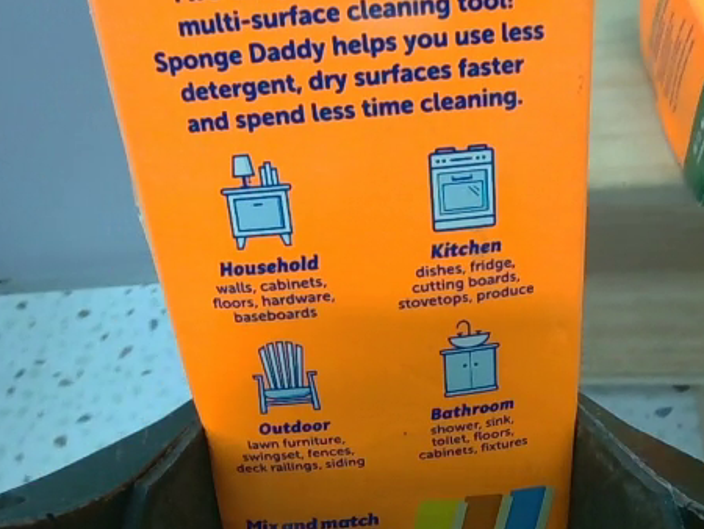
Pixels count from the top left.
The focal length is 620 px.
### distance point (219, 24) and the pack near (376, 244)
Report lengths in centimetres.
3.4 cm

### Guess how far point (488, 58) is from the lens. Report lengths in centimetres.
8.0 cm

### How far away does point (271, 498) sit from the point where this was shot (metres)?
0.076 m

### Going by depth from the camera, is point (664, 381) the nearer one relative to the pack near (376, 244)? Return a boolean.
false

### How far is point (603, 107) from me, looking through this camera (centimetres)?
34.0 cm

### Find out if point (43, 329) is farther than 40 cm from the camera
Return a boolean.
true

